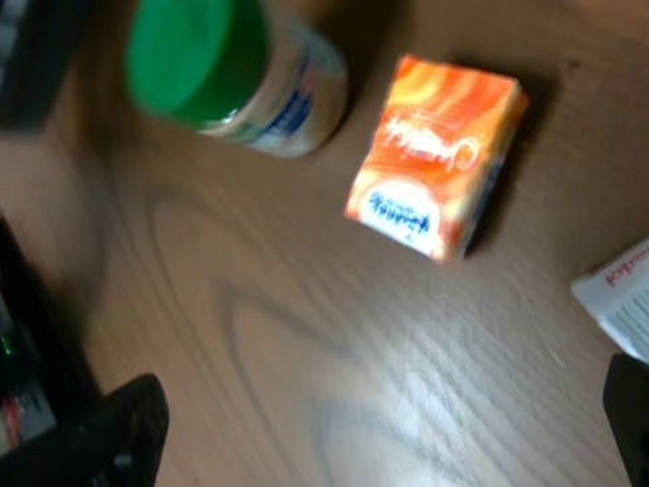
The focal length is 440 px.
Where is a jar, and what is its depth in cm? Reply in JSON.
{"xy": [234, 72], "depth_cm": 17.2}
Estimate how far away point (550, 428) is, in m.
0.169
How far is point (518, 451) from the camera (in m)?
0.174
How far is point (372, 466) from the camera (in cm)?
20.9
